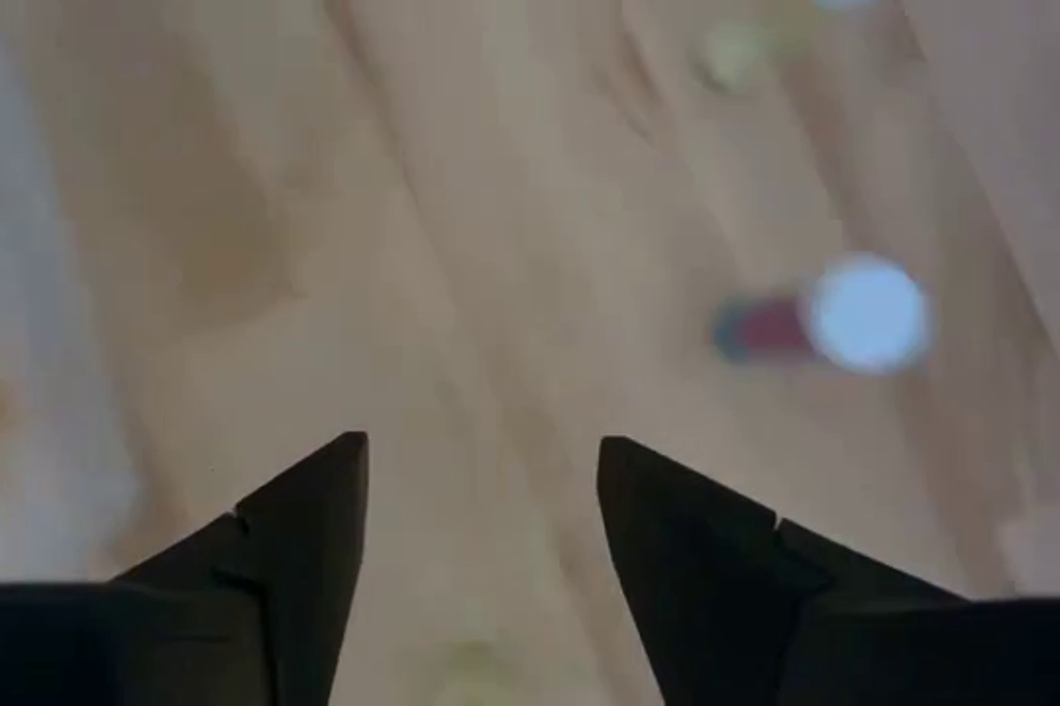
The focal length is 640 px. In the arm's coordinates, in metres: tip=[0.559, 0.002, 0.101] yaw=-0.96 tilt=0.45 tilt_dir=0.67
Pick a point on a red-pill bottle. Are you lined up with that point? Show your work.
Red-pill bottle: at (845, 320)
Where the gripper would land: (480, 448)
Error right in the picture ≈ 0.085 m
Error up in the picture ≈ 0.031 m
Picture right, in the arm's axes = (cos(yaw), sin(yaw)) = (cos(-0.96), sin(-0.96)) = (0.574, -0.819)
Picture up, in the arm's axes = (-sin(yaw), cos(yaw)) = (0.819, 0.574)
Move = error right * picture right + error up * picture up = 0.085 * (0.574, -0.819) + 0.031 * (0.819, 0.574) = (0.074, -0.052) m
Target = tip + move = (0.559, 0.002) + (0.074, -0.052) = (0.633, -0.050) m
Length of the move = sqrt(0.074^2 + (-0.052)^2) = 0.090 m
Lined up (within 0.02 m)? 0.090 >= 0.02, so no
